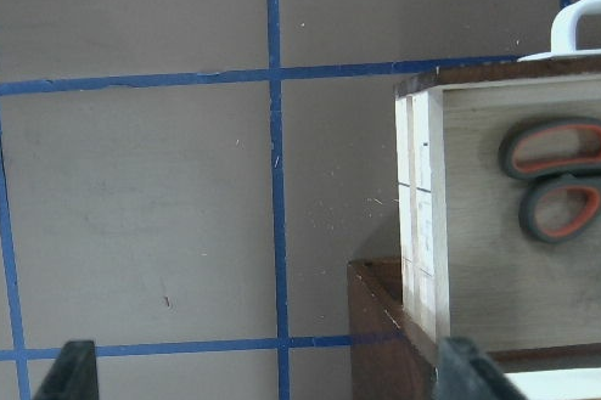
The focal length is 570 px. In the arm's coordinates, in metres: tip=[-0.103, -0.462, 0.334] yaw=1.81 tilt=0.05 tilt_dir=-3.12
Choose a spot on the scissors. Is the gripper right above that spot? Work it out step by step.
Scissors: at (557, 178)
Spot straight below the gripper: (244, 190)
Offset right in the image: about 0.194 m
Offset up in the image: about 0.022 m
Image right, in the arm's axes = (cos(yaw), sin(yaw)) = (cos(1.81), sin(1.81)) = (-0.237, 0.972)
Image up, in the arm's axes = (-sin(yaw), cos(yaw)) = (-0.972, -0.237)
Move = offset right * image right + offset up * image up = 0.194 * (-0.237, 0.972) + 0.022 * (-0.972, -0.237) = (-0.067, 0.183) m
Goal = tip + move = (-0.103, -0.462) + (-0.067, 0.183) = (-0.170, -0.279) m
Length of the move = sqrt((-0.067)^2 + 0.183^2) = 0.195 m
Lined up (within 0.02 m)? 0.195 >= 0.02, so no
